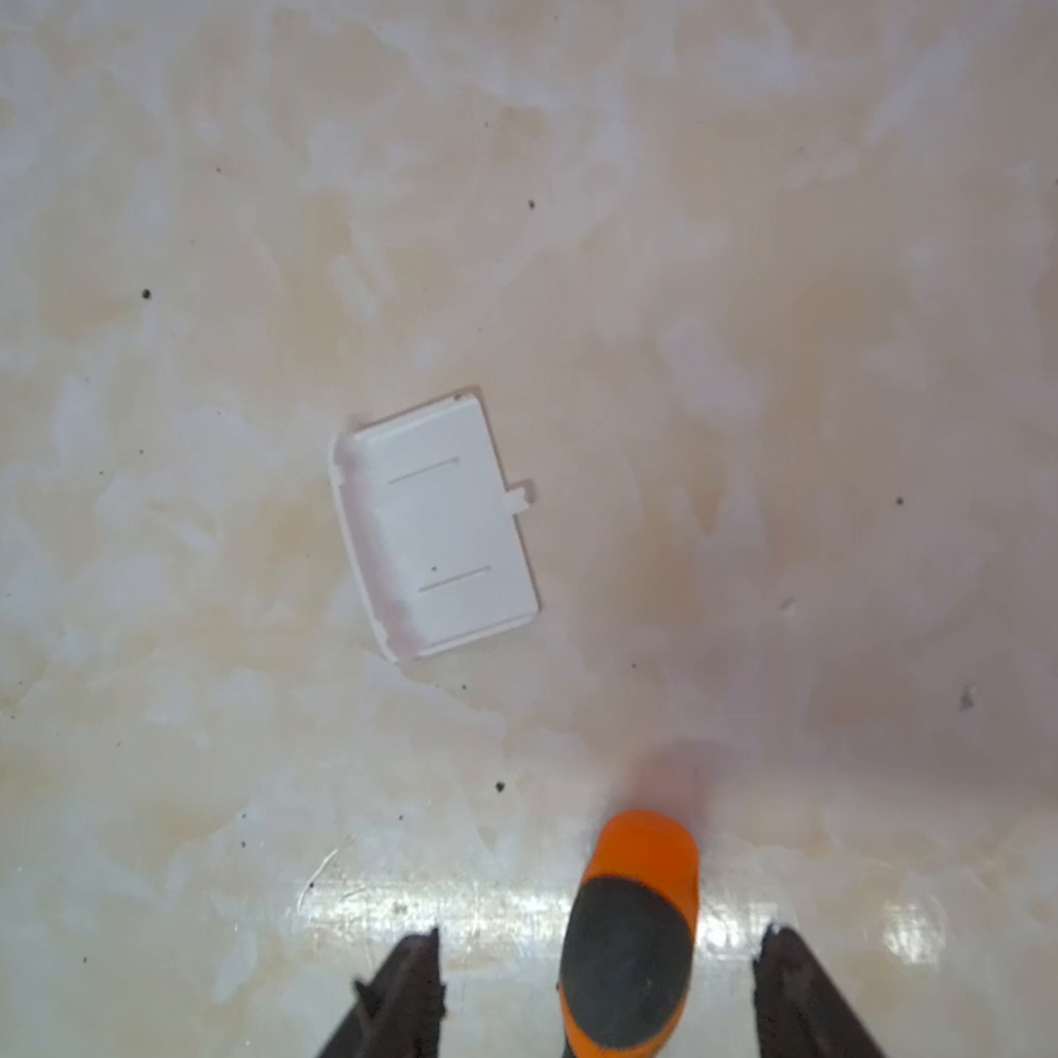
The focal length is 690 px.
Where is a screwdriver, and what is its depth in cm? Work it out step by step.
Position in the image: (633, 918)
Edges: (560, 997), (680, 1014)
Apparent span = sqrt((680 - 560)**2 + (1014 - 997)**2) = 121 px
True span ~ 2.2 cm
Distance from the camera = focal length * true span / apparent span = 690 * 2.2 / 121 = 12.5 cm
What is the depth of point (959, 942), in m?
0.143
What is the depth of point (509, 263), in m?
0.149
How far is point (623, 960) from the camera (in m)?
0.125
